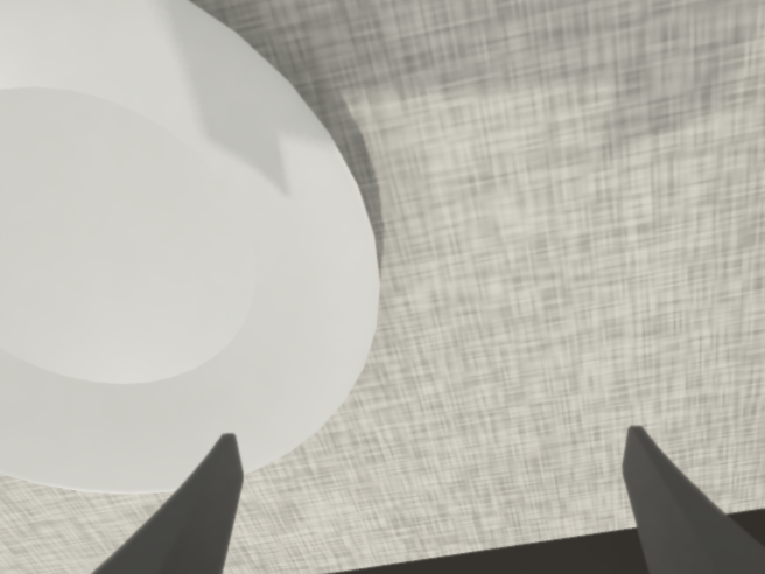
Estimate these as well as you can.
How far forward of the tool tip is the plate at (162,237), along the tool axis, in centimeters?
9.3 cm in the pointing direction.
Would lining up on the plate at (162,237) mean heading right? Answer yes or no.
no
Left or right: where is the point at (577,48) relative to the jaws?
Right!
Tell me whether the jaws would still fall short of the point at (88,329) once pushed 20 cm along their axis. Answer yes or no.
no
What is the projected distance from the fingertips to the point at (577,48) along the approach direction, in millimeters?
95 mm or so.
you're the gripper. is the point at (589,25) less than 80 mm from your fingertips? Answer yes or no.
no
